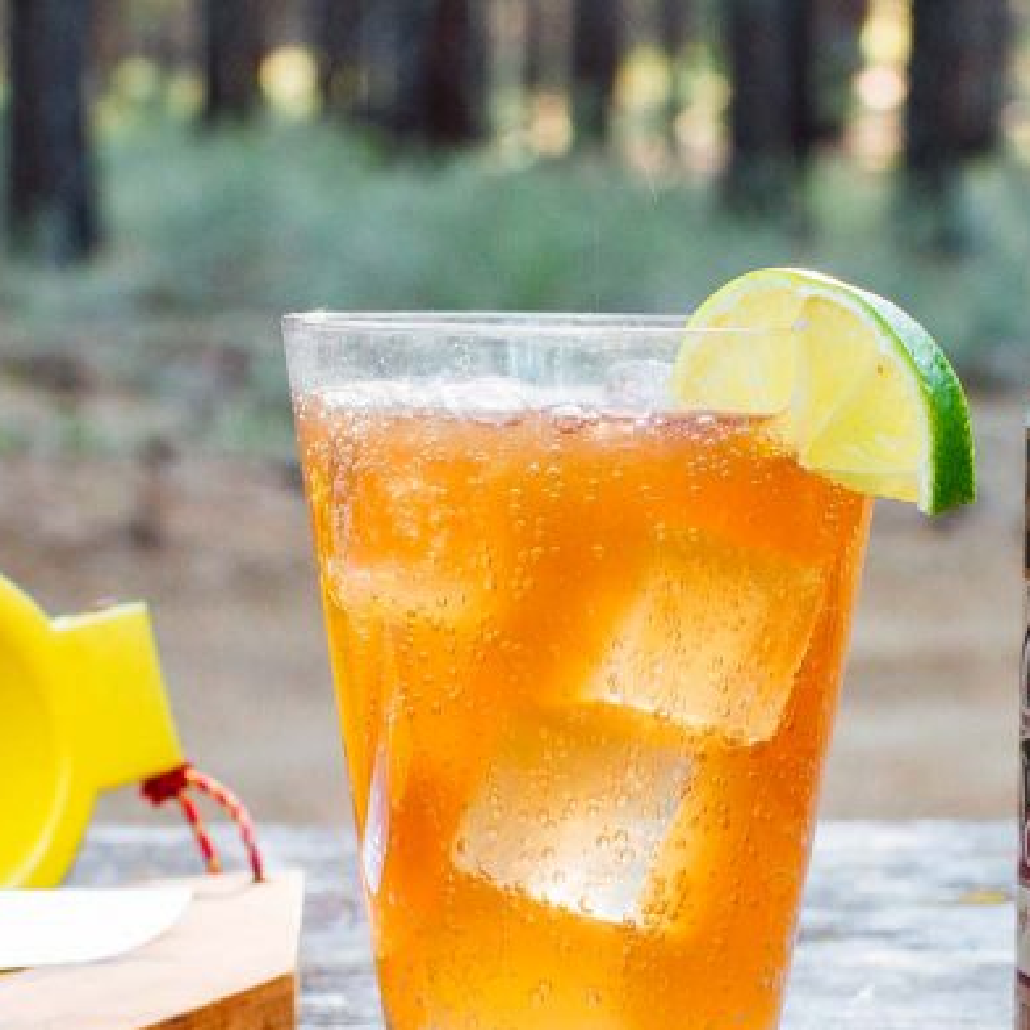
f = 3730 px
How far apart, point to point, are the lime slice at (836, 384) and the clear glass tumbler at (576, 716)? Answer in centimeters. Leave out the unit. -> 6.1
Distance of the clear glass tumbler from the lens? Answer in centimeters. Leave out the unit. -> 54.2
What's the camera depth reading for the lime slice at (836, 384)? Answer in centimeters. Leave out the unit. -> 53.6
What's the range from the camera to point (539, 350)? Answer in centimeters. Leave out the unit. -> 53.7
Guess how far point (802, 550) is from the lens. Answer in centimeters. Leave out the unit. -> 54.6
